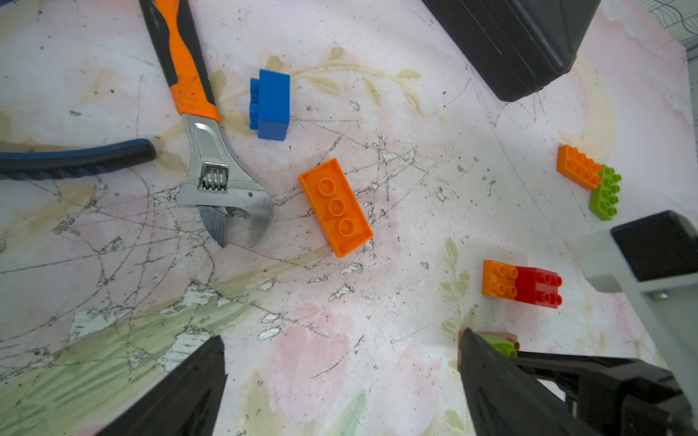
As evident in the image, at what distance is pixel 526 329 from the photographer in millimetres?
253

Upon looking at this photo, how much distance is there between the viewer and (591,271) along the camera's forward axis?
5.60 inches

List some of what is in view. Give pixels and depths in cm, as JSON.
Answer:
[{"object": "upturned orange brick", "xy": [336, 208], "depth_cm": 18.3}, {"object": "adjustable wrench", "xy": [226, 196], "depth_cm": 15.5}, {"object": "blue brick", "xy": [269, 104], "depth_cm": 15.4}]

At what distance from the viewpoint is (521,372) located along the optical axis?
0.072 m

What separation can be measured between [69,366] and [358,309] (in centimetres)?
17.0

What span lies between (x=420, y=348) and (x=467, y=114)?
0.220 m

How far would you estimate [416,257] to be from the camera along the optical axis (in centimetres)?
21.6

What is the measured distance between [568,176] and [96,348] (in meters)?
0.465

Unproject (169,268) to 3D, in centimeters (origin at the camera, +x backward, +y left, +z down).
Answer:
(-15.2, 10.8, 3.3)

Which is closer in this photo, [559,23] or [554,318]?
[559,23]

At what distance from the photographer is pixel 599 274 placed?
5.48 inches

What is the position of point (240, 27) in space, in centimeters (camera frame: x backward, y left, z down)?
(-18.4, 7.8, -13.1)

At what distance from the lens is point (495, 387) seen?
76 mm

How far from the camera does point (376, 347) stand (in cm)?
19.3

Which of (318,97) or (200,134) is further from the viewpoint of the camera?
(318,97)

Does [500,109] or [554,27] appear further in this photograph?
[500,109]

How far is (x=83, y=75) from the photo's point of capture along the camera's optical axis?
0.484ft

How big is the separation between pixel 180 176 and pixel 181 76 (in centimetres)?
5.9
